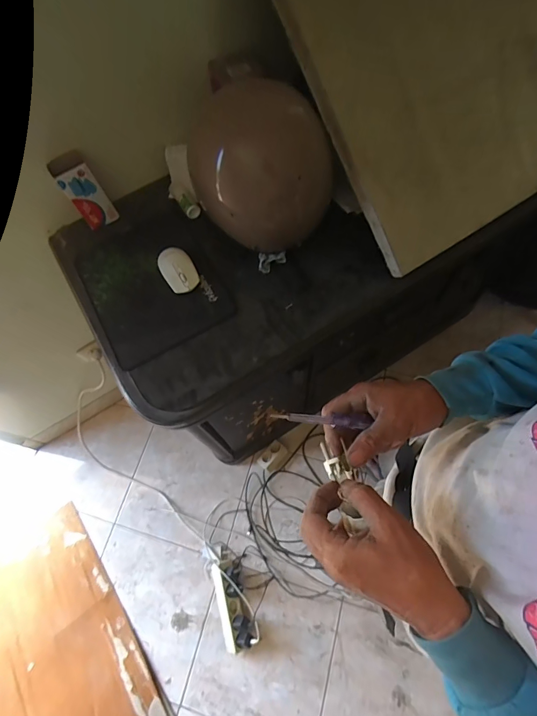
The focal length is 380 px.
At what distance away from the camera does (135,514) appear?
4.388 ft

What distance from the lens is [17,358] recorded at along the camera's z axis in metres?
1.102

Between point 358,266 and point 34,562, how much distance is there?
140.5 centimetres

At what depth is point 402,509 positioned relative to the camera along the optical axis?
1.432 ft

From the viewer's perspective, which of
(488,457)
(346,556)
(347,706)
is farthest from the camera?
(347,706)

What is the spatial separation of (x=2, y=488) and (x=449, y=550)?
6.813 ft

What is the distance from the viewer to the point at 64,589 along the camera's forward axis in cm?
126.2

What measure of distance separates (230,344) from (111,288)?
0.266 m

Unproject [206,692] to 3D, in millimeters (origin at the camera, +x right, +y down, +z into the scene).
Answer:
(-185, 999, 1132)

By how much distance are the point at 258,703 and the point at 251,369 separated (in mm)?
1109

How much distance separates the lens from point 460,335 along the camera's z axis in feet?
4.973

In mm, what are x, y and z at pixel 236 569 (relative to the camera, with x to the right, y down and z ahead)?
(-104, 680, 1218)

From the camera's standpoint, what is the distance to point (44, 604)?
124.6 cm

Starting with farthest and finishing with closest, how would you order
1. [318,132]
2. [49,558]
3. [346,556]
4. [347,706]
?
1. [49,558]
2. [347,706]
3. [318,132]
4. [346,556]

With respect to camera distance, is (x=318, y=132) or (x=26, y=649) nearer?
(x=318, y=132)

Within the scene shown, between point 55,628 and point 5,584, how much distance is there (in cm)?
21.9

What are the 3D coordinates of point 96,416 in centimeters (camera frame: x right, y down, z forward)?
(-64.0, 21.7, 141.1)

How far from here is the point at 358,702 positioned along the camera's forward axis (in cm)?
111.4

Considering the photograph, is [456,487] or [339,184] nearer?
[456,487]

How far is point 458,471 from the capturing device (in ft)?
1.173

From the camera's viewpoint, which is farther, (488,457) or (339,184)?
(339,184)

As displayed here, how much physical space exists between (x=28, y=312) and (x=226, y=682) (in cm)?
122.6

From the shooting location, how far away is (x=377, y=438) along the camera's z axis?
0.354m
